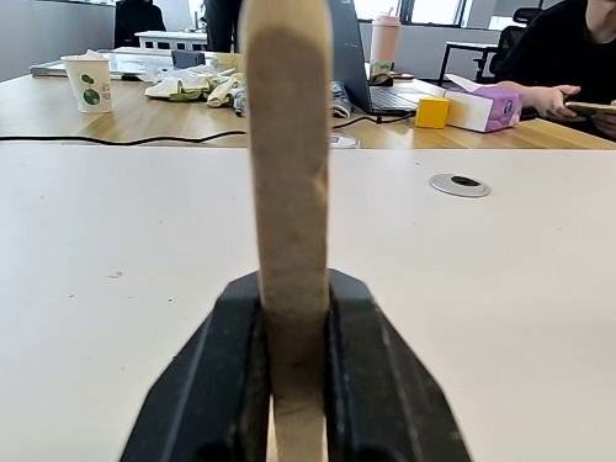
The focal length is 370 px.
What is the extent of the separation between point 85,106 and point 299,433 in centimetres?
68.7

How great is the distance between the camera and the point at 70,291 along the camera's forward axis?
20.3 centimetres

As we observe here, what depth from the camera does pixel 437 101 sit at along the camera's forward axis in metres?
0.682

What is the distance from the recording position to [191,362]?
0.061 meters

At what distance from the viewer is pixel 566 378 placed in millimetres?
177

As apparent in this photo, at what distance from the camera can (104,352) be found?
16.6 cm

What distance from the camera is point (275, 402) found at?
0.264 ft

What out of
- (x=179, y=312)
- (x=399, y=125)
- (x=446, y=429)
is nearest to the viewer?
(x=446, y=429)

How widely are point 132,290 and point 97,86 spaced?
1.796 feet

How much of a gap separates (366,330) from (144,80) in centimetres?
97.5

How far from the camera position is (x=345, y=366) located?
0.061m

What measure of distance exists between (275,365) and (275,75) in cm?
5.5

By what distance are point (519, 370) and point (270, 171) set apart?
6.85 inches

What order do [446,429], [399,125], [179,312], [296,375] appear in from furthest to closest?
1. [399,125]
2. [179,312]
3. [296,375]
4. [446,429]

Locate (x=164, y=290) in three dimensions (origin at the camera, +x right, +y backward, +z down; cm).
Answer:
(-8.4, -21.2, 3.5)

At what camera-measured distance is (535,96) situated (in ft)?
2.949

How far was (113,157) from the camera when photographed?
0.399 m

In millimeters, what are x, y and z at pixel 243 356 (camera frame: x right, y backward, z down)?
(-11, -61, 21)

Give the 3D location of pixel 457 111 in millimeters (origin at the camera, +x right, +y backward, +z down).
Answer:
(270, -706, -216)

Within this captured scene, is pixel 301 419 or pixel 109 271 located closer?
pixel 301 419

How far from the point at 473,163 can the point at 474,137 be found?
8.49 inches

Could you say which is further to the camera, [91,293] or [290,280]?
[91,293]

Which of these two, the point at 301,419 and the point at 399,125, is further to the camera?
the point at 399,125
